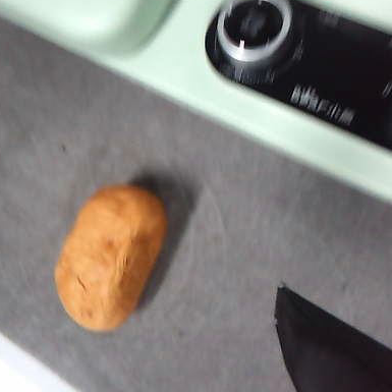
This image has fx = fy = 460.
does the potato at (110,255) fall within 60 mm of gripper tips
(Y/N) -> N
